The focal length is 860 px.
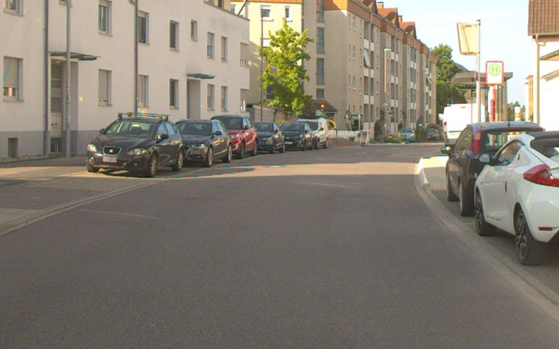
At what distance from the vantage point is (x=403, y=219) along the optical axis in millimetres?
13345

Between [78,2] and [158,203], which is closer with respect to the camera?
[158,203]

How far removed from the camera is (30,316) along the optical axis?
667cm

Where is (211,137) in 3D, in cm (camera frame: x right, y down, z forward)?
(-217, -112, 2745)

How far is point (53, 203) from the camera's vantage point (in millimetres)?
15425

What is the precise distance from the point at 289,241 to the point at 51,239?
2975 mm

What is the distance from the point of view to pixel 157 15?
39.9 m

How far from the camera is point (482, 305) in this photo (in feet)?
23.6

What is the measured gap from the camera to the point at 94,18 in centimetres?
3385

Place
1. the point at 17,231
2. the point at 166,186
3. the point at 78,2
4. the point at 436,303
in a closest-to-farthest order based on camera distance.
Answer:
1. the point at 436,303
2. the point at 17,231
3. the point at 166,186
4. the point at 78,2

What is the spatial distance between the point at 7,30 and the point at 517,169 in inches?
865

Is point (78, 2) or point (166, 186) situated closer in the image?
point (166, 186)

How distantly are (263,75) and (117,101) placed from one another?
3411 cm

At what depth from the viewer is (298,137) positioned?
44340mm

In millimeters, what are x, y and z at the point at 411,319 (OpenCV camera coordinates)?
(1004, 1051, 6590)

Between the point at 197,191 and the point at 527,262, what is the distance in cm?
956

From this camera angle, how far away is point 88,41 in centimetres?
3334

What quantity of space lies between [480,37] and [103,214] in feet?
33.3

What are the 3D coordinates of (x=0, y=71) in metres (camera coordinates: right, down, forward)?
(-8.94, -3.15, 27.54)

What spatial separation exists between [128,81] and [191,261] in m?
28.8

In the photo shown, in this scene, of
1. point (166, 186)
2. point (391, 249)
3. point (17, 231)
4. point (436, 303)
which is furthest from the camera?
point (166, 186)

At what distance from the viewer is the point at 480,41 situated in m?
19.7
